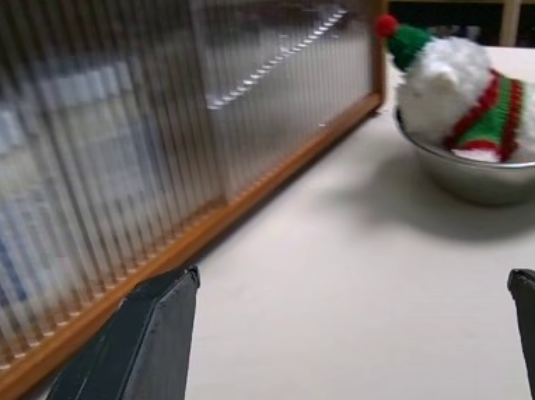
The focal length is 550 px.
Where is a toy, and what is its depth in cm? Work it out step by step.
Location: (457, 104)
Edge pixels: (449, 150), (488, 57)
Size in pixels = sqrt((488 - 449)^2 + (150 - 57)^2) = 101 px
Real size: about 6.5 cm
Depth = focal length * real size / size in pixels = 550 * 6.5 / 101 = 35.4 cm
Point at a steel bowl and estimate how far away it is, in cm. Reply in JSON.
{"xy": [485, 183], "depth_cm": 35.3}
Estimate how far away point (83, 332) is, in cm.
27.1
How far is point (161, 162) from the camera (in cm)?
29.7
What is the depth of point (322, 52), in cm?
41.1
